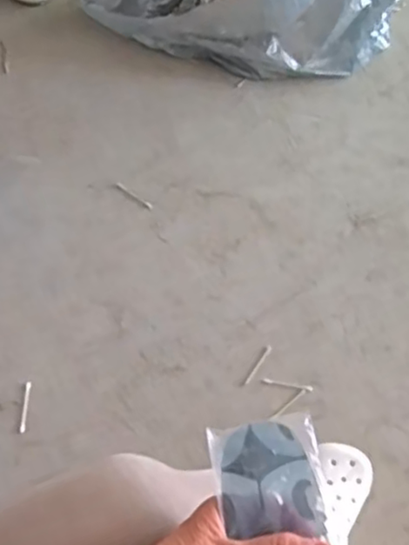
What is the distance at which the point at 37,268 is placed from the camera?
1.02m

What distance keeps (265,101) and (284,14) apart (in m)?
0.15

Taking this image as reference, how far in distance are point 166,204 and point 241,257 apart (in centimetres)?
15.7

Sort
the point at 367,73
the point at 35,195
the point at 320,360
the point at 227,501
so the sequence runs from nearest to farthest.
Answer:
the point at 227,501 → the point at 320,360 → the point at 35,195 → the point at 367,73

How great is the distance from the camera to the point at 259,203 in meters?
1.11

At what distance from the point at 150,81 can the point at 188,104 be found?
9.6cm

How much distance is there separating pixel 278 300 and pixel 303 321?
0.05 meters

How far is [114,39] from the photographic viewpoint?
1.28 meters

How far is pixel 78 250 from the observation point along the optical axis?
3.407 feet

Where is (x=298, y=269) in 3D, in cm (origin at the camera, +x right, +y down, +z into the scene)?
(15.4, -0.5, 106.3)

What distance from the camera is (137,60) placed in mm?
1275

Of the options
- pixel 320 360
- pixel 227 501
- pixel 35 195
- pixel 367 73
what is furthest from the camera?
pixel 367 73

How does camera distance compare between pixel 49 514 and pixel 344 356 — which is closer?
pixel 49 514

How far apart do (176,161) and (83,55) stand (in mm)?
324

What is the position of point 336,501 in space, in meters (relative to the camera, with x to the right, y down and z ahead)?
(0.166, 0.287, 0.808)

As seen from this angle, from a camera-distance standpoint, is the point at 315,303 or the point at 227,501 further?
the point at 315,303

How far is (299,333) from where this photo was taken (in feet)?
3.30

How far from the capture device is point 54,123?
1.18 meters

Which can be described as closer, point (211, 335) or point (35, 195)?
point (211, 335)

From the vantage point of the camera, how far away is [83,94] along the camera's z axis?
1.23 m

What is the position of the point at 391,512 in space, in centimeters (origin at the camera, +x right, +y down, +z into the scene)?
(25.4, 32.7, 87.6)

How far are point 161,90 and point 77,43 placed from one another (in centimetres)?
19.8

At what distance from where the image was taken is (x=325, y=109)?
120.3cm
